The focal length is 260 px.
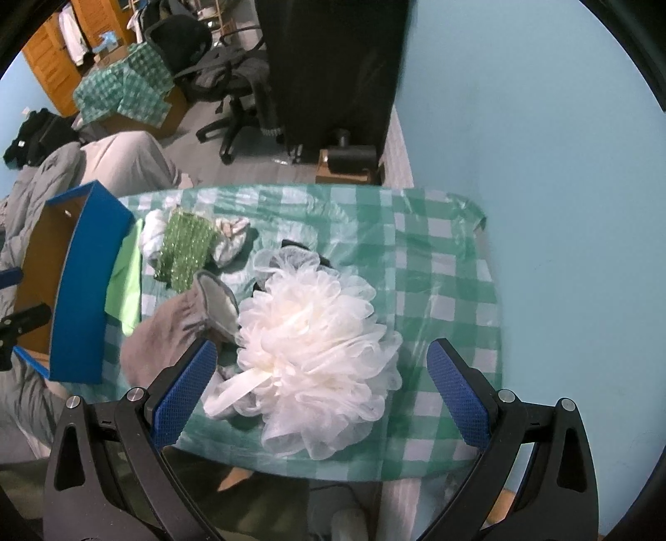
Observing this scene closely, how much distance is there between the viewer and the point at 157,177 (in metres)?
1.09

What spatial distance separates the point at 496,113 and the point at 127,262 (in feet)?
2.03

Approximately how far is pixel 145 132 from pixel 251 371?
4.634ft

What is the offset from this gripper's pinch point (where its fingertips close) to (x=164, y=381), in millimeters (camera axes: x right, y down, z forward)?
(-57, 2, -57)

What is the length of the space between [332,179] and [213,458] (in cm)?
115.6

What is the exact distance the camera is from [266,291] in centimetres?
23.2

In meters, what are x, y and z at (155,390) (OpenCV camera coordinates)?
(-0.057, 0.040, 0.067)

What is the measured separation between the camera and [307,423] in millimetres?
178

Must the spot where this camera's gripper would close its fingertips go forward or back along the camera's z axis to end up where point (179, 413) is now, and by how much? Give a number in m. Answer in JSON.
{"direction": "back", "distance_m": 0.059}

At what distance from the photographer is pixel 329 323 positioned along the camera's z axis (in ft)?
0.63

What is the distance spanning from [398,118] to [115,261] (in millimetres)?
994

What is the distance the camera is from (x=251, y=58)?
941mm

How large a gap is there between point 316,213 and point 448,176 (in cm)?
31.9

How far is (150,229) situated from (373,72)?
0.91m

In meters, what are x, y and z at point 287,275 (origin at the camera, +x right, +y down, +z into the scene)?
(-0.032, 0.004, 0.227)

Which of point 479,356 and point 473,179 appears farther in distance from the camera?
point 473,179

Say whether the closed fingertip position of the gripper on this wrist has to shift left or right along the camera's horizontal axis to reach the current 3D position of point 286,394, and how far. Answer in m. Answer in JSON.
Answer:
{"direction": "left", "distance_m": 0.029}

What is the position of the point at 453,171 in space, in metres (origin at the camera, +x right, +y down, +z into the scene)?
(0.262, -0.199, 0.444)

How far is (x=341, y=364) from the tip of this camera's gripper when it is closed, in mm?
62

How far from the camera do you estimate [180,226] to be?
30.6 cm

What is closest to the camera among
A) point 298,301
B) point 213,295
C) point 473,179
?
point 298,301

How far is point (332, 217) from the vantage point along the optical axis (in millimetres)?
359

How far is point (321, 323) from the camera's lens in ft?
0.64

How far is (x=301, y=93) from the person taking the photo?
0.85 metres

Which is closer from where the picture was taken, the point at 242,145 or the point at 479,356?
the point at 479,356

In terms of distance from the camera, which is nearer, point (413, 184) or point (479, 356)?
point (479, 356)

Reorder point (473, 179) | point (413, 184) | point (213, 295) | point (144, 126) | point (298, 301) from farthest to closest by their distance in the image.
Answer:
point (144, 126) > point (413, 184) > point (473, 179) > point (213, 295) > point (298, 301)
